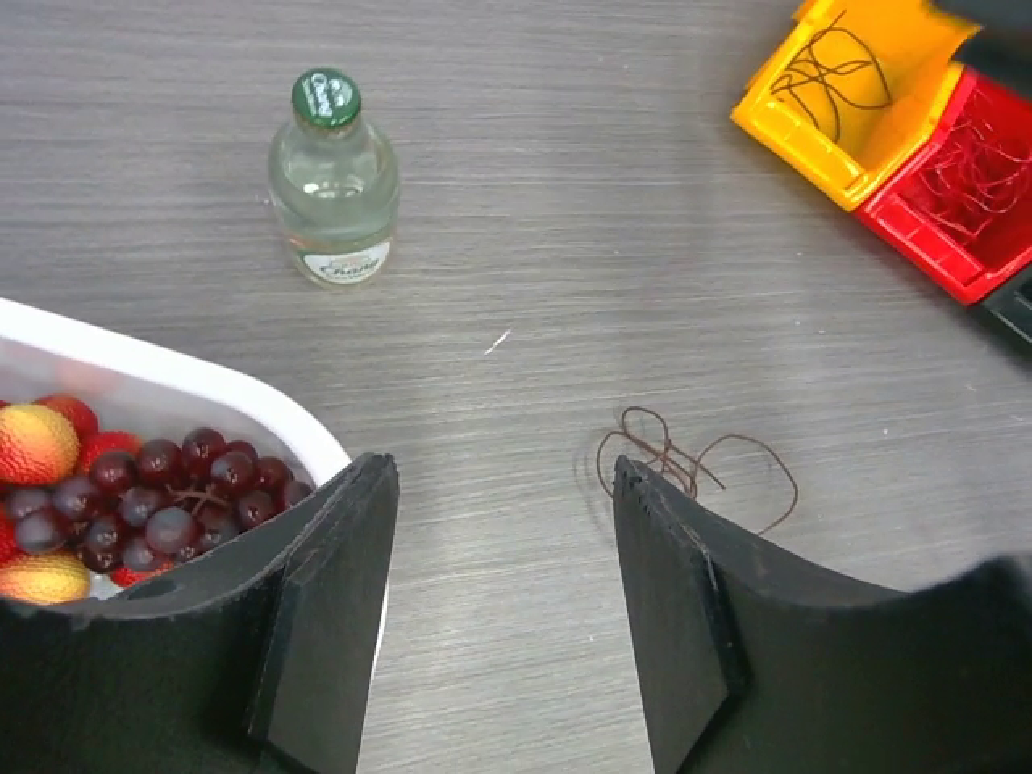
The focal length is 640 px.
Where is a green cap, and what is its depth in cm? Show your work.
Pixel: (328, 100)
Edge pixels: (292, 98), (360, 98)
Size in the image = 360 − 292 = 68 px
Physical size ≈ 2.7 cm
Depth = focal length × physical size ÷ size in the image = 640 × 2.7 ÷ 68 = 25.4 cm
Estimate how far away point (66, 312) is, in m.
0.370
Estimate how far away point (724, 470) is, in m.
0.449
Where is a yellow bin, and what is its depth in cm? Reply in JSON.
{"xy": [850, 95], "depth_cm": 53.1}
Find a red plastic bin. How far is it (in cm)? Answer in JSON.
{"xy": [973, 262], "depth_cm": 47.5}
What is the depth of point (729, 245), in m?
0.481
